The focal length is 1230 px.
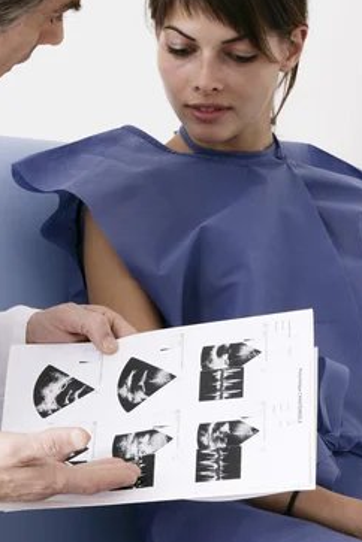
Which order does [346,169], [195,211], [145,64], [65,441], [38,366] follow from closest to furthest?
[65,441] < [38,366] < [195,211] < [346,169] < [145,64]

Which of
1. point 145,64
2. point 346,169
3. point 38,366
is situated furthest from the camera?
point 145,64

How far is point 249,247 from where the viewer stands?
1.71 meters

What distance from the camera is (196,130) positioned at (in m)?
1.78

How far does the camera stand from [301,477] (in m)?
1.20

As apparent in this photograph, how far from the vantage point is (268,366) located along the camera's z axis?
1332 millimetres

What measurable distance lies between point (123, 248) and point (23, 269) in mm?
184

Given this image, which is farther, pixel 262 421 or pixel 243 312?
pixel 243 312

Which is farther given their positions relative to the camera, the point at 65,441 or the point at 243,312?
the point at 243,312

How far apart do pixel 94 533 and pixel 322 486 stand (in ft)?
1.07

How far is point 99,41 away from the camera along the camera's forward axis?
9.86 ft

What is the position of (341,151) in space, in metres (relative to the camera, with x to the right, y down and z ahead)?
(0.48, -0.36, 3.67)

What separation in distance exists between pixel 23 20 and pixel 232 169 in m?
0.61

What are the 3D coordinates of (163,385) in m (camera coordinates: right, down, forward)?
(-0.02, 0.13, 1.36)

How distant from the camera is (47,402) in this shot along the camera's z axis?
4.53 ft

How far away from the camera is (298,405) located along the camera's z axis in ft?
4.19

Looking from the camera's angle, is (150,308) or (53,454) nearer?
(53,454)

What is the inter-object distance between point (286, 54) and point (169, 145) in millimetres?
219

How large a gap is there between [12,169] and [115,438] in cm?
55

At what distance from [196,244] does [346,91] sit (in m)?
2.03

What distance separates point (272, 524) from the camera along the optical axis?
1461mm

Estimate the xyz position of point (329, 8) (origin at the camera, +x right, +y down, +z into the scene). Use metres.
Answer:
(0.42, -0.75, 3.52)

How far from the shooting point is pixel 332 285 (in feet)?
5.78
